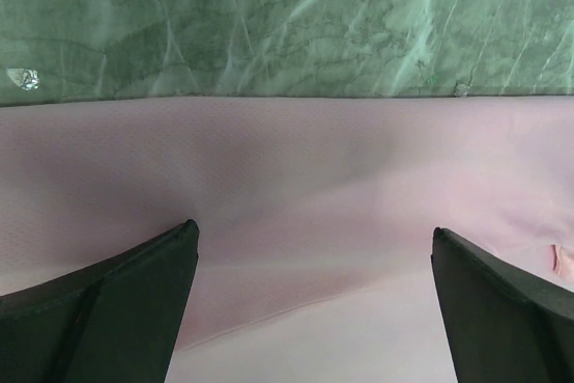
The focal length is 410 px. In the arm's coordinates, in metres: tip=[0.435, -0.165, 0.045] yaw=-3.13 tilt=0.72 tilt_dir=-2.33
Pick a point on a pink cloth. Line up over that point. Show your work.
Pink cloth: pixel (318, 198)
Going straight down, the gripper lands at: (280, 204)
Error right in the image ≈ 0.018 m
Error up in the image ≈ -0.001 m
Image right, in the arm's axes = (cos(yaw), sin(yaw)) = (cos(-3.13), sin(-3.13)) = (-1.000, -0.012)
Image up, in the arm's axes = (-sin(yaw), cos(yaw)) = (0.012, -1.000)
Move = error right × image right + error up × image up = 0.018 × (-1.000, -0.012) + (-0.001) × (0.012, -1.000) = (-0.018, 0.001) m
Goal = tip + move = (0.435, -0.165) + (-0.018, 0.001) = (0.417, -0.164) m
Length of the move = √((-0.018)² + 0.001²) = 0.018 m
Lined up before the move (within 0.02 m)? 0.018 < 0.02, so yes
